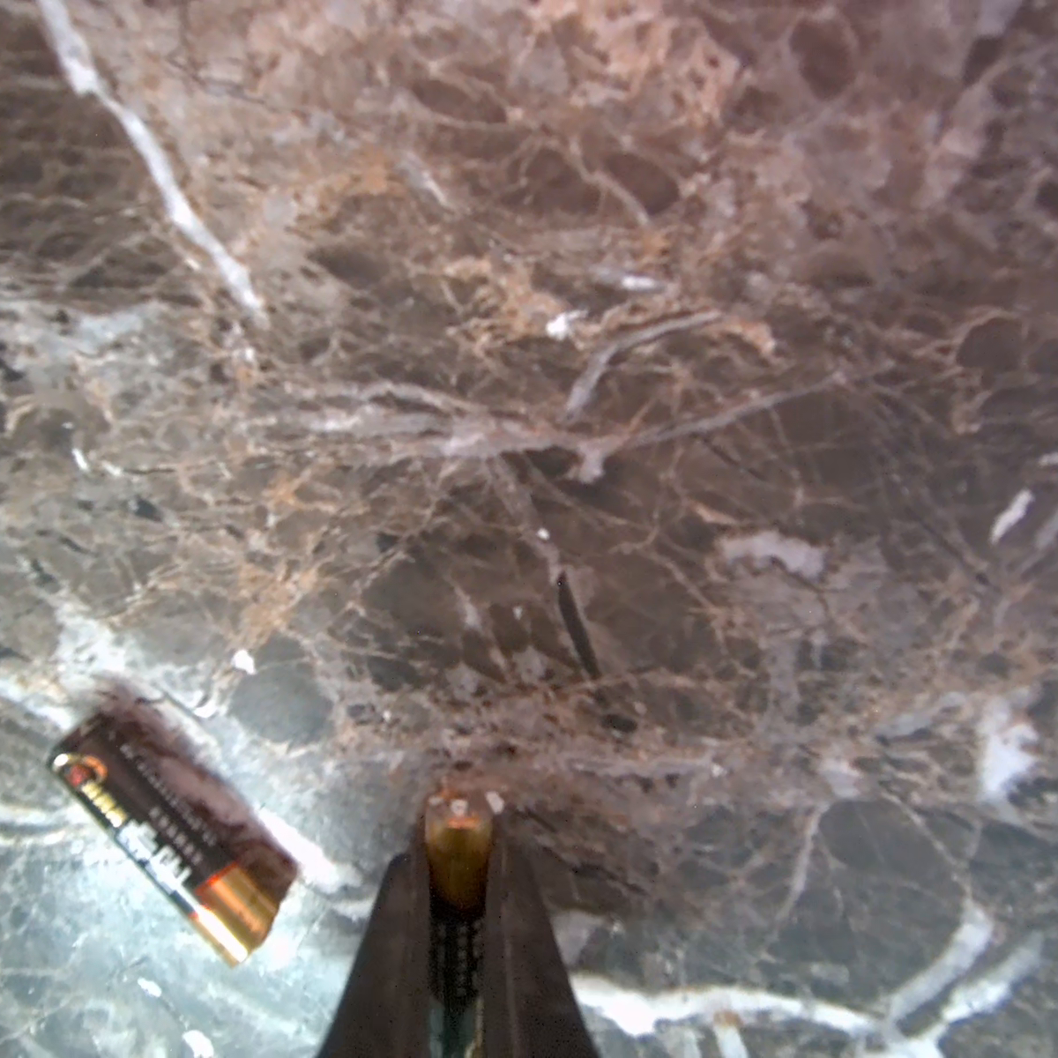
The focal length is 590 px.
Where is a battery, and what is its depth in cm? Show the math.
Position in the image: (119, 769)
Edge pixels: (83, 723), (270, 925)
Size in the image = √((270 - 83)² + (925 - 723)²) = 275 px
Actual size ≈ 4.2 cm
Depth = focal length × actual size / size in the image = 590 × 4.2 / 275 = 9.0 cm
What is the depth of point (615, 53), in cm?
8.7
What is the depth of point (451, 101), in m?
0.089
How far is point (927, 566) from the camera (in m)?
0.091
